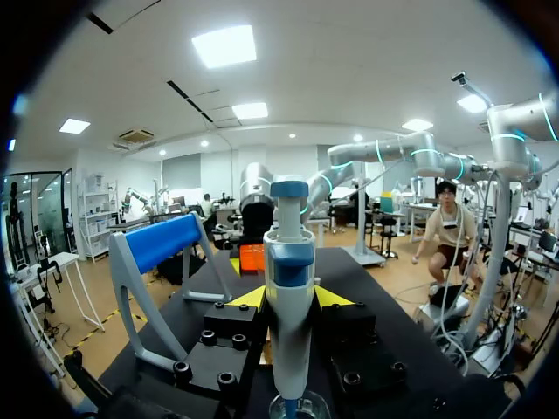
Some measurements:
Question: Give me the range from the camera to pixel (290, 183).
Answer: 0.11 metres

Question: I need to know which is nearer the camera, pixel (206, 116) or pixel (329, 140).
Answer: pixel (206, 116)

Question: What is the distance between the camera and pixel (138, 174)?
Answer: 4.24 metres

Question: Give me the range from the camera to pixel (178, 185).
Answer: 5.37 metres

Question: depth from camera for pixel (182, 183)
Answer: 5.37 metres

